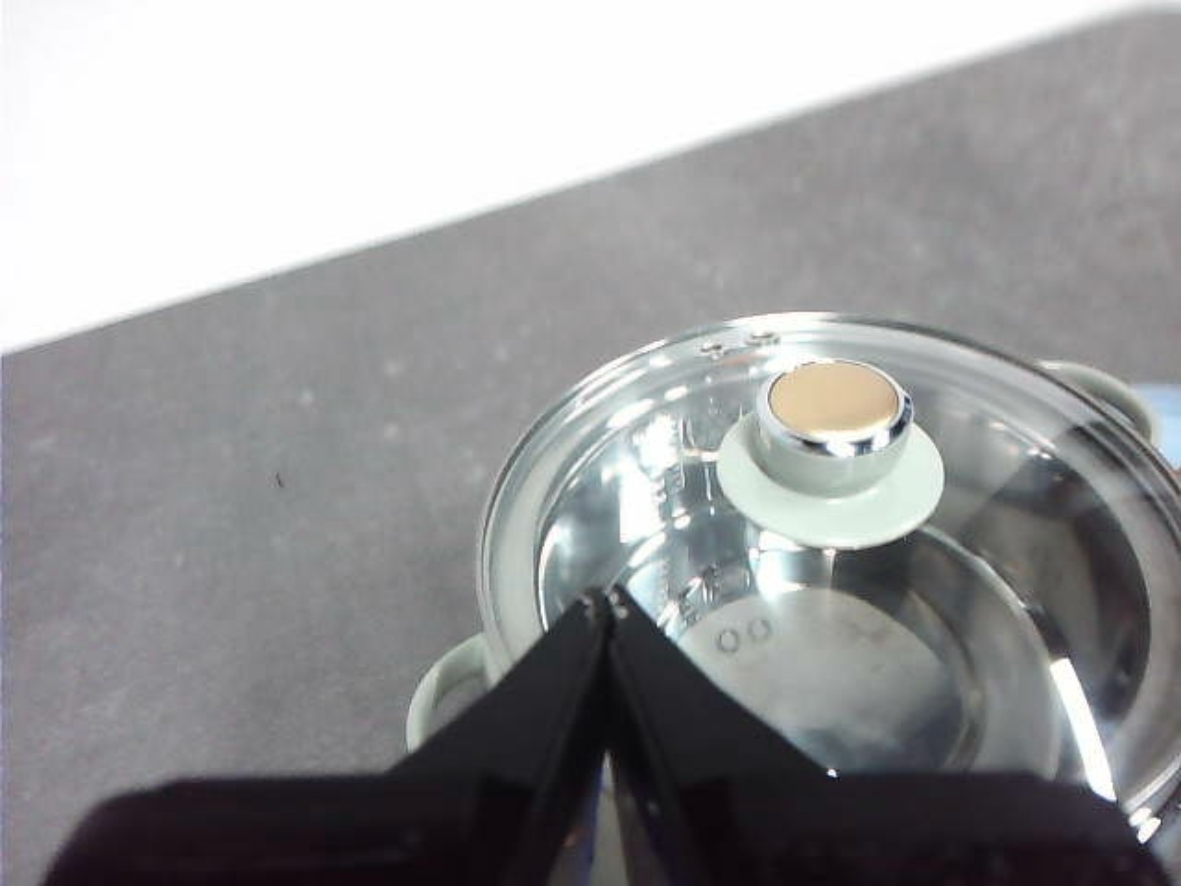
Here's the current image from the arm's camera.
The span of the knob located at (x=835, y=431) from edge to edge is 5.8cm.
